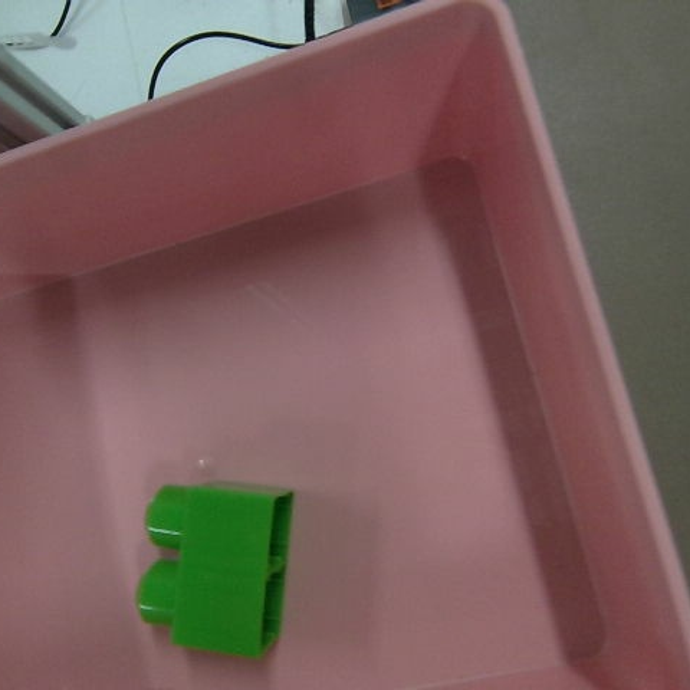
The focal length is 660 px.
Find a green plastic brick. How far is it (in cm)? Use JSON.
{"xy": [217, 595], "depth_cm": 26.5}
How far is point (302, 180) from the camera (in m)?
0.295
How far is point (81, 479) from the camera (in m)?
0.319
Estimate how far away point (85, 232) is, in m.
0.297
